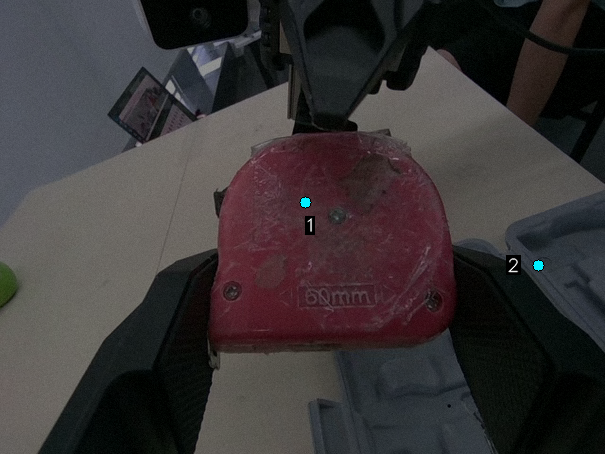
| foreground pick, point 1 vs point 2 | Point 1. |
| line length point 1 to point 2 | 7.5 inches. |
